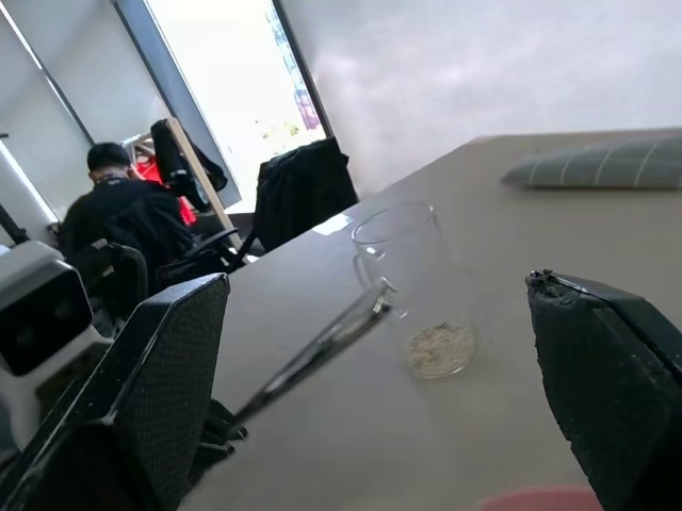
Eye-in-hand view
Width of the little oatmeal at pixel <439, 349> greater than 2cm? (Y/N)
Y.

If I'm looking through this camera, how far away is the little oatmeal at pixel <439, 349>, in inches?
13.7in.

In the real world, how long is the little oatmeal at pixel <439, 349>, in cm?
5.7cm.

